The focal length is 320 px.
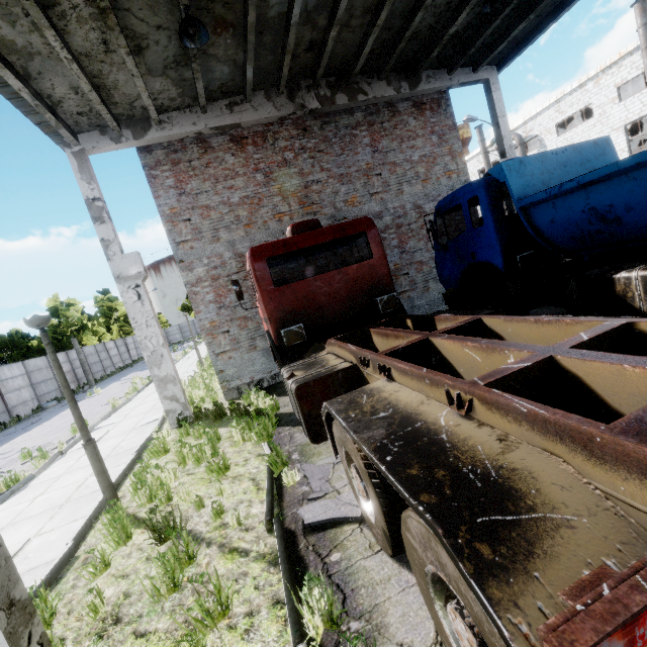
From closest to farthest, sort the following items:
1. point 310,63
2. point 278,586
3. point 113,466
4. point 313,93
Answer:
point 278,586
point 113,466
point 310,63
point 313,93

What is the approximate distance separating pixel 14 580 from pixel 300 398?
110 inches

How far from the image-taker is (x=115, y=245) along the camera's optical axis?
8.49 m

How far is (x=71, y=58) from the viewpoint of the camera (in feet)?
19.3

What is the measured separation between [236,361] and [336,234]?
5.42 m

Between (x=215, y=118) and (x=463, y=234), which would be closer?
(x=463, y=234)

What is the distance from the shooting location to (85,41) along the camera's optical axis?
6.00m

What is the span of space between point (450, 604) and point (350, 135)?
11847mm

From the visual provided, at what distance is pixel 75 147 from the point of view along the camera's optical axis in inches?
322

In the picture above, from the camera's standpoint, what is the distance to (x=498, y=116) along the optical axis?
1120 cm

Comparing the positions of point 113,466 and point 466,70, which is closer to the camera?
point 113,466

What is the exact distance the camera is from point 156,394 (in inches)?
592

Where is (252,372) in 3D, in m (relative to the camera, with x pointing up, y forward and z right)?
(-1.55, 10.23, -2.25)

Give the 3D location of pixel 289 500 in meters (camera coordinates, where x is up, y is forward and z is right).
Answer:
(-2.32, 4.22, -0.44)

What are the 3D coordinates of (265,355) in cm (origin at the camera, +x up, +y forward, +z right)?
(-102, 1031, -185)

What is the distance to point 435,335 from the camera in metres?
3.54

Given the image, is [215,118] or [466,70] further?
[466,70]

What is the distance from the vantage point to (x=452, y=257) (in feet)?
26.8

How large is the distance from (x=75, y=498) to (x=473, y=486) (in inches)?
309

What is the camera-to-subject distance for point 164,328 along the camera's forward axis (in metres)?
68.1

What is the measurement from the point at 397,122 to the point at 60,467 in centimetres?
1458

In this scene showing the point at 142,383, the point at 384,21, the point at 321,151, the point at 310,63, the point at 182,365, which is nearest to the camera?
the point at 384,21

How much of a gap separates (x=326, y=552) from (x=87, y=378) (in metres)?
34.1
